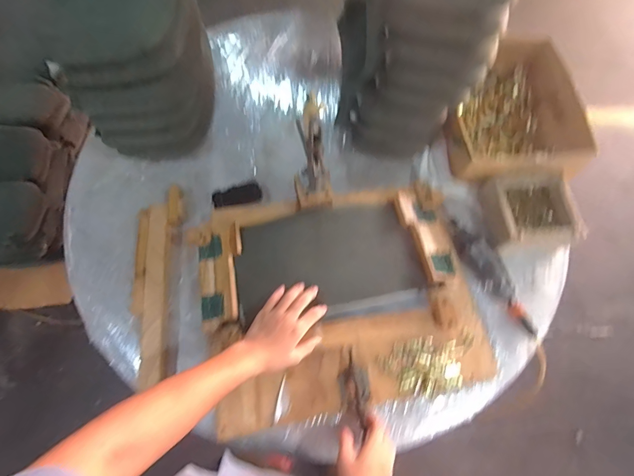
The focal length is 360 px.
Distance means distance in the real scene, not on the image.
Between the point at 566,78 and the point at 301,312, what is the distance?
0.922 metres

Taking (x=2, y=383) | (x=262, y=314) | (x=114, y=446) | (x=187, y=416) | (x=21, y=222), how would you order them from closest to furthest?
1. (x=114, y=446)
2. (x=187, y=416)
3. (x=262, y=314)
4. (x=21, y=222)
5. (x=2, y=383)

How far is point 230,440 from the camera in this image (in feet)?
2.046

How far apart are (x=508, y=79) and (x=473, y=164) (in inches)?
15.32

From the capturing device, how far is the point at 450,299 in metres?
0.705

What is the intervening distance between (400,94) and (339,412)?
0.625m

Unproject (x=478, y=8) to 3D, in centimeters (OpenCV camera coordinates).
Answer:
(24.2, -34.4, 53.4)

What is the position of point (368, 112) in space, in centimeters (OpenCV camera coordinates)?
(11.3, -27.5, 77.7)

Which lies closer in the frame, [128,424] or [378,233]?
[128,424]

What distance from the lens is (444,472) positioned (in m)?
1.327

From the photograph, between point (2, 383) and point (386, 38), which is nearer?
point (386, 38)

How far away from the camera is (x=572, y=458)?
136.6 centimetres

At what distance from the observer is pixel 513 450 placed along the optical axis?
1.348 m

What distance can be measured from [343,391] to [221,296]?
29.3cm

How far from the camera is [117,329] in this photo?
71.0 cm

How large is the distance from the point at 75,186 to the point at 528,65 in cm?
123.3

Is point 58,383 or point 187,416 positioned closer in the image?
point 187,416

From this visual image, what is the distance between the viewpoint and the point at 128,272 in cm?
74.1

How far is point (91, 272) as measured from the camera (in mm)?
770

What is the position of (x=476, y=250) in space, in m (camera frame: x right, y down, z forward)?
(0.342, 0.027, 0.763)

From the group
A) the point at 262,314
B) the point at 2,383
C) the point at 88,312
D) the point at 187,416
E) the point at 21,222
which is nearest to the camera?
the point at 187,416

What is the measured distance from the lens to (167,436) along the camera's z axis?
0.422 metres

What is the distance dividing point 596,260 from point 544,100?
1177 millimetres
